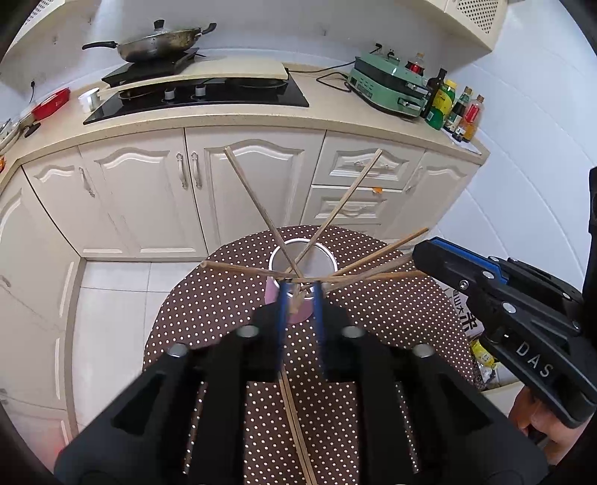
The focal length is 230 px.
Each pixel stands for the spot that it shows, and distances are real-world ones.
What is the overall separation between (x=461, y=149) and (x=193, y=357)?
105.6cm

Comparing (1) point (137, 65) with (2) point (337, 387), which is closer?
(2) point (337, 387)

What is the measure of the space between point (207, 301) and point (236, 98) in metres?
0.555

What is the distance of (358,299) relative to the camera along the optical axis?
0.363 m

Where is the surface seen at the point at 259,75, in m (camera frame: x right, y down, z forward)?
(-0.118, -0.454, 0.558)

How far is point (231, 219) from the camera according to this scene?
2.795 ft

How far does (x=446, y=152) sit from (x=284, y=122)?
63.9cm

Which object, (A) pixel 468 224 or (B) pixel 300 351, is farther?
(A) pixel 468 224

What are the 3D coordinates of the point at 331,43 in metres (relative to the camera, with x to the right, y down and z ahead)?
(0.149, -0.882, 0.813)

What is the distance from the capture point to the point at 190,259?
1.031m

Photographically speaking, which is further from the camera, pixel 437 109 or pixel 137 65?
pixel 437 109

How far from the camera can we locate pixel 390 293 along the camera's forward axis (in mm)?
378

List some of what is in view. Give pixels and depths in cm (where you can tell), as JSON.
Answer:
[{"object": "pink cup", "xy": [272, 292]}, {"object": "black hob", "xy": [202, 97], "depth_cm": 55.0}, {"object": "wok", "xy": [156, 41]}, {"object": "green appliance", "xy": [391, 90], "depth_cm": 65.1}, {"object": "round dotted table", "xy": [224, 299], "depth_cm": 32.2}]

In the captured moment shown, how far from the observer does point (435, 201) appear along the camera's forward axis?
98.6 centimetres

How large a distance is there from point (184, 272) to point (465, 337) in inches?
44.98

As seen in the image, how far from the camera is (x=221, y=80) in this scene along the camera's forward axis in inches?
22.82

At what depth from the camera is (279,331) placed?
8.0 cm

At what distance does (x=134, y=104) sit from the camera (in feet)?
1.668
